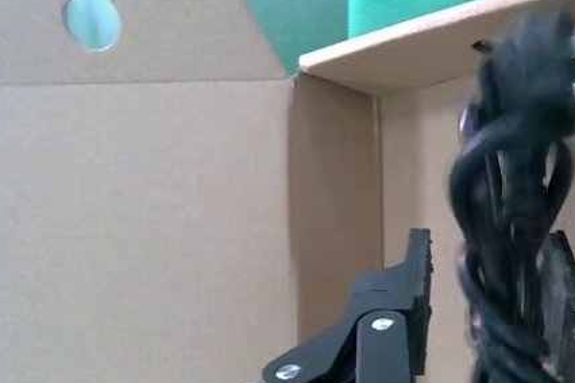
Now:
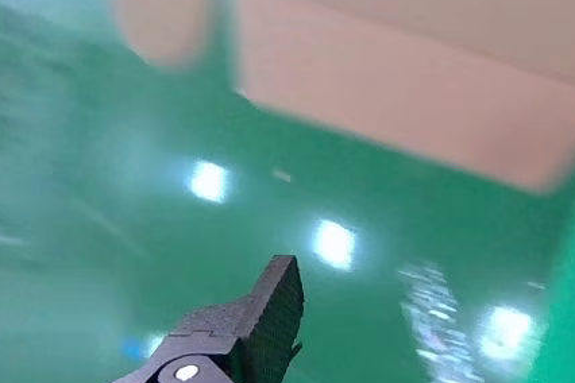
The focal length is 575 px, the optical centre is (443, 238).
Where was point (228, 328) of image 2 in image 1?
on the gripper
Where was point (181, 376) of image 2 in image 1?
on the gripper
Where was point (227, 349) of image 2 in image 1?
on the gripper
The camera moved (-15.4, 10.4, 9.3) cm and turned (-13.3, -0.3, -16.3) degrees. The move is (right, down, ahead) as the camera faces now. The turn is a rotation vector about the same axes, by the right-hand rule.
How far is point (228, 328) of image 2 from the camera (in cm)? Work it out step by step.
Same point in image 1: it moves with the camera, so can't triangulate
Depth ≈ 12.0 cm
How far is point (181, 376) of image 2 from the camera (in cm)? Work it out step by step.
Same point in image 1: it moves with the camera, so can't triangulate
Depth ≈ 10.2 cm
